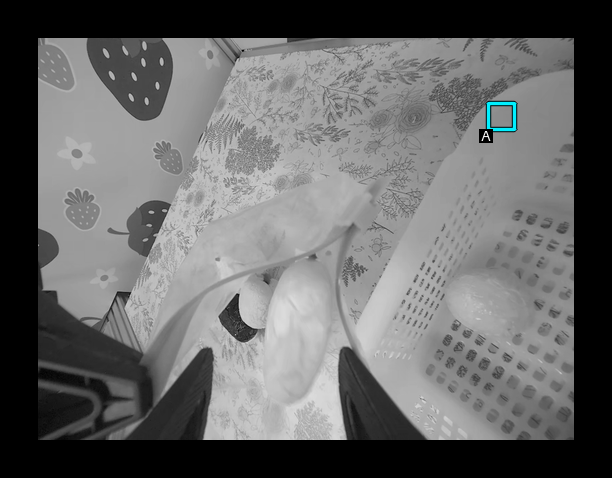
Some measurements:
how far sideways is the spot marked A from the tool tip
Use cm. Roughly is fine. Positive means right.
+16

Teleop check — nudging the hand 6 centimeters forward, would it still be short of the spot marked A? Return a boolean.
True

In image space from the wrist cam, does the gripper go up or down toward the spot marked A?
up

